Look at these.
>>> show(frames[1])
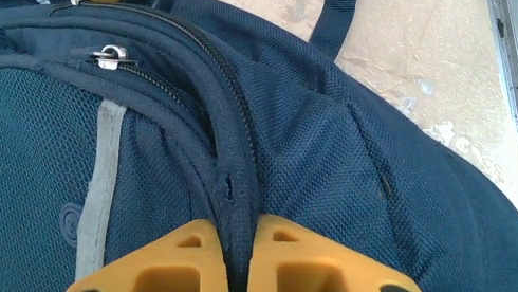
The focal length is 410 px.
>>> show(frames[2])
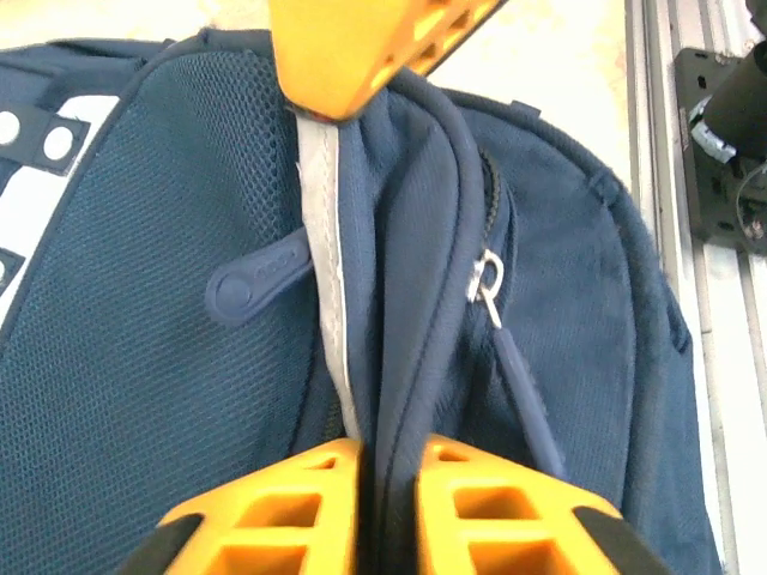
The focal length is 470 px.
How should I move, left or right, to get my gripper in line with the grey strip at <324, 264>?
left
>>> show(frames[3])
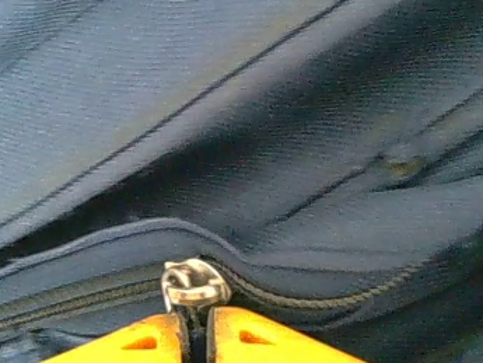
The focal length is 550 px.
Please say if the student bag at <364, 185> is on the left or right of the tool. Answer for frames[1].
right
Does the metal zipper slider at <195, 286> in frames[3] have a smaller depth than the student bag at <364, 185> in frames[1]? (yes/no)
yes
